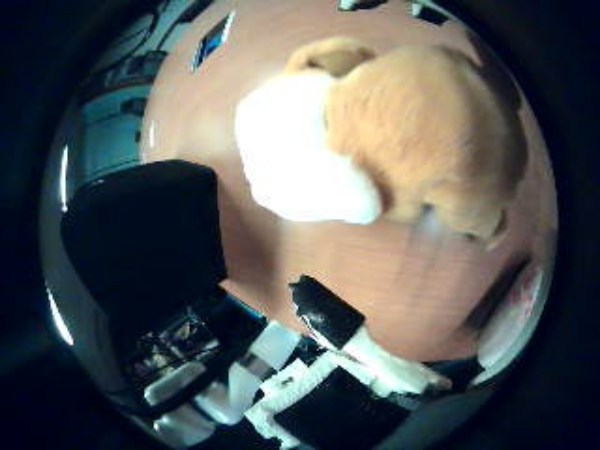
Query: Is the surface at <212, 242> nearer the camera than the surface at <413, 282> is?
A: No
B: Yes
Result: A
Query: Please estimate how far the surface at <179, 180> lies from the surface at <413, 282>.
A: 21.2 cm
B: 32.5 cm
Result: B
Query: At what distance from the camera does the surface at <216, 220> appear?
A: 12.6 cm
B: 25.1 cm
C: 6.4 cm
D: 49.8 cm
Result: B
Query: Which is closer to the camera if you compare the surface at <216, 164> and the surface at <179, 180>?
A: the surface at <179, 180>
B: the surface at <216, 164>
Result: A
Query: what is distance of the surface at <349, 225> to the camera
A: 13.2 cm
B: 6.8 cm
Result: A
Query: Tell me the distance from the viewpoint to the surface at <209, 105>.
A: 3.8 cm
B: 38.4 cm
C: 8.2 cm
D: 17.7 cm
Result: D
